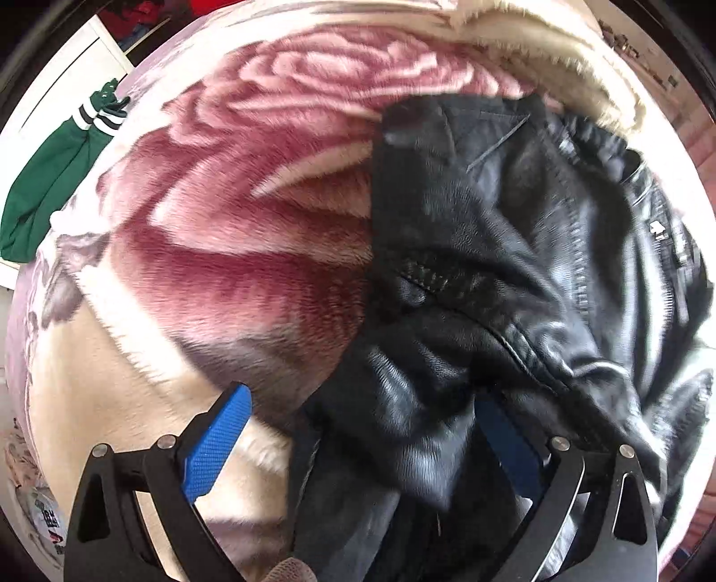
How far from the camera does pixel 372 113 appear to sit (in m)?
0.197

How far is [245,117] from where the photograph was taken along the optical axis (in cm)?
19.7

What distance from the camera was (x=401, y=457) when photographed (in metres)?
0.100

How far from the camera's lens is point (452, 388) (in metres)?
0.108

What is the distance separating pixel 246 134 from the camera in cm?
19.7

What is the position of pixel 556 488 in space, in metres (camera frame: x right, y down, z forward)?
(0.048, 0.045, 0.043)

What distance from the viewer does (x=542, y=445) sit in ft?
0.199

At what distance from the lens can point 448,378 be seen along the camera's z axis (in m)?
0.107

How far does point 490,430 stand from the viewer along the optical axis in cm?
8.8

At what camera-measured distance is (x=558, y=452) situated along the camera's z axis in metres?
0.055
